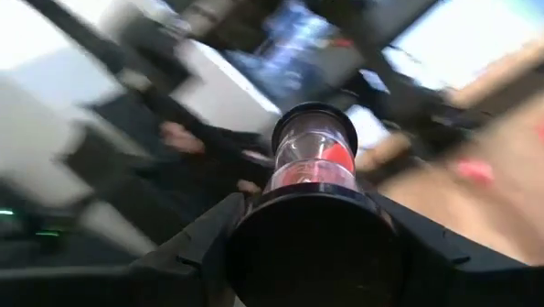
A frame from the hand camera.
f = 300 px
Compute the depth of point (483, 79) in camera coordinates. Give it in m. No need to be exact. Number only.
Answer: 0.64
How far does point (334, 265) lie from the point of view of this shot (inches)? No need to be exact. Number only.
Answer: 3
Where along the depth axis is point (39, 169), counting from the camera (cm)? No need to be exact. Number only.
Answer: 245
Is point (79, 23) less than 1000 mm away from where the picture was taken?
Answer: Yes.
